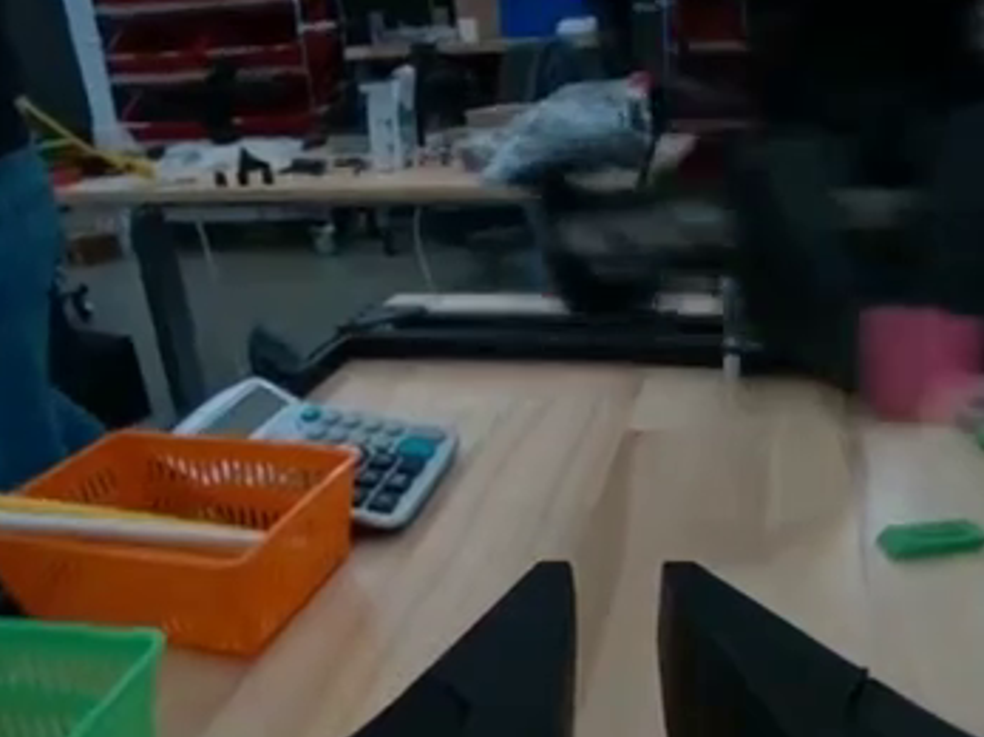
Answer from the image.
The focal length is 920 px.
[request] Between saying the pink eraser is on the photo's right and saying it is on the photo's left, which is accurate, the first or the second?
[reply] the first
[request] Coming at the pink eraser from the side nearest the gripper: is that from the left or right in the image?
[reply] left
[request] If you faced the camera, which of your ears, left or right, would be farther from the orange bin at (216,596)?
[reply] left
